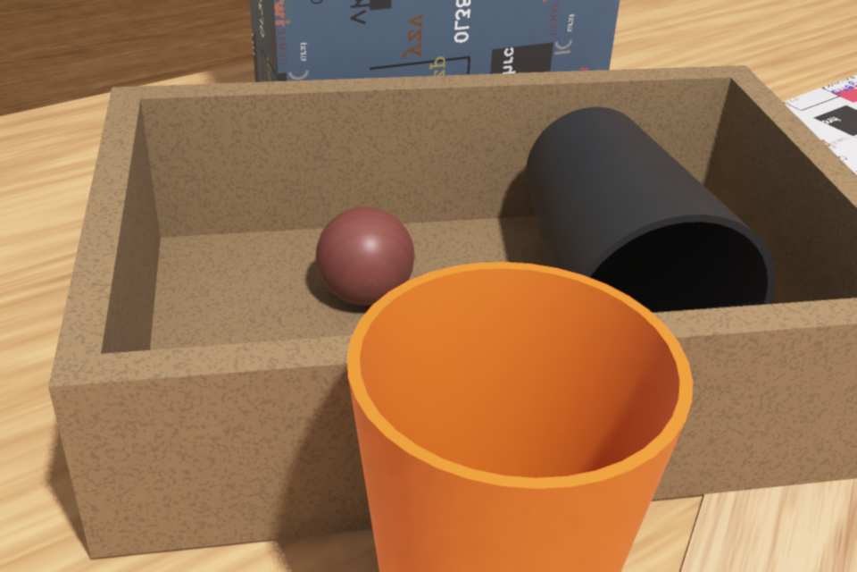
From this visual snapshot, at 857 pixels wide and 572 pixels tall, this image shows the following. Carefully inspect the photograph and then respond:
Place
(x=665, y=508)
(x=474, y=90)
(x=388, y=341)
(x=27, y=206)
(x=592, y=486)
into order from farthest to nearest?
(x=27, y=206) > (x=474, y=90) > (x=665, y=508) > (x=388, y=341) > (x=592, y=486)

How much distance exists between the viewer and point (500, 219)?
0.500 m

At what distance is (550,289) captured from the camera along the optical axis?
0.275m

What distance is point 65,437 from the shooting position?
0.969ft

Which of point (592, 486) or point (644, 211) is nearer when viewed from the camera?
point (592, 486)

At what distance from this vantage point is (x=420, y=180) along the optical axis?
1.577ft

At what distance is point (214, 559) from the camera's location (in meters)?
0.331

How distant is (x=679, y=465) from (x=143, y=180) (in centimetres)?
24.8

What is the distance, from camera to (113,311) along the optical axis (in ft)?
1.065

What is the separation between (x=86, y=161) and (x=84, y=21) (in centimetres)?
280.0

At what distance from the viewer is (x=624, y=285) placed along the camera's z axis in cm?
44.1

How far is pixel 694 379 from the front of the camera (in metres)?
0.324

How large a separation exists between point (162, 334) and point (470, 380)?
17.7cm

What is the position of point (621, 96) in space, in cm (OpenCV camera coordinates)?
(9.2, -9.0, 47.2)

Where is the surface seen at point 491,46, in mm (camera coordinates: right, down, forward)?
(33, -126, 524)

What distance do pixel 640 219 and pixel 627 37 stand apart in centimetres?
39.5

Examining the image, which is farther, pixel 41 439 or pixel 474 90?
pixel 474 90
